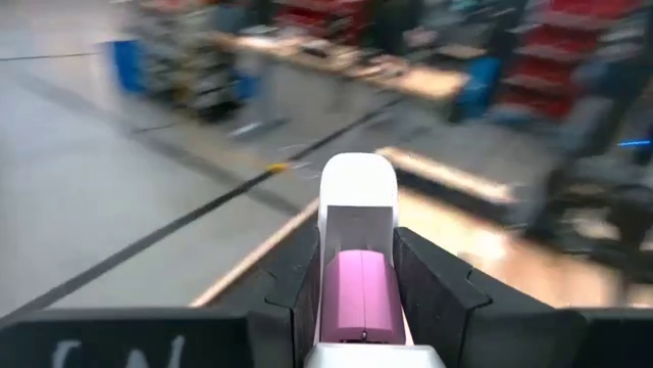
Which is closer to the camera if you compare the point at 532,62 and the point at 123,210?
The point at 123,210.
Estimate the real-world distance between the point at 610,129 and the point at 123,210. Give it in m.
2.18 m.
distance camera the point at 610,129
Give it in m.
0.50 m.
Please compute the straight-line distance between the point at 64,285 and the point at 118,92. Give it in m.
2.60 m.
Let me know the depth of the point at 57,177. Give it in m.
2.09 m.
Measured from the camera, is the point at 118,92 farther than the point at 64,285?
Yep.
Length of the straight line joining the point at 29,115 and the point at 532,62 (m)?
4.73 m.
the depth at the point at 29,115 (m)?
2.71 m.
